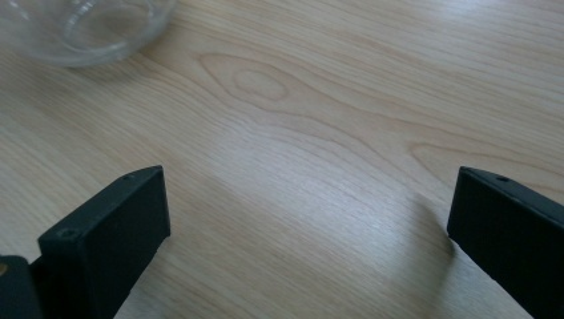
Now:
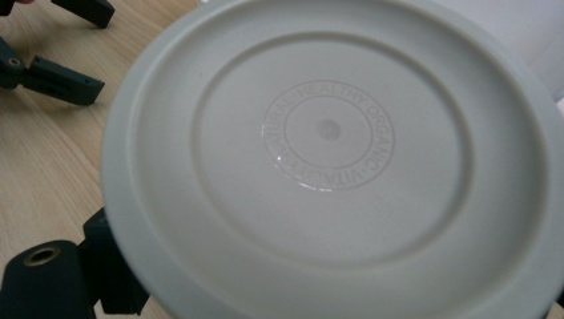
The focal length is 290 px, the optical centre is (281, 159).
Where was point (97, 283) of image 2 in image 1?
on the gripper
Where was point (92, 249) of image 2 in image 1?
on the gripper
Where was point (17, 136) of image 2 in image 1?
out of view
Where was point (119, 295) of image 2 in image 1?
on the gripper
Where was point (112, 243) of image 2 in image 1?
on the gripper
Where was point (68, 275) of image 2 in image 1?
on the gripper
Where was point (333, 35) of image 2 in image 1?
out of view
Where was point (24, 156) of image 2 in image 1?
out of view
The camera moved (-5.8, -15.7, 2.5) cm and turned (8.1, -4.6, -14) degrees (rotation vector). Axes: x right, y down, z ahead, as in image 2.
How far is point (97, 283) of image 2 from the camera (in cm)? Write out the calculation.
Same point in image 1: it moves with the camera, so can't triangulate
Depth by eye ≈ 6.3 cm
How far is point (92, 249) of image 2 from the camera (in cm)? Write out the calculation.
Same point in image 1: it moves with the camera, so can't triangulate
Depth by eye ≈ 6.2 cm
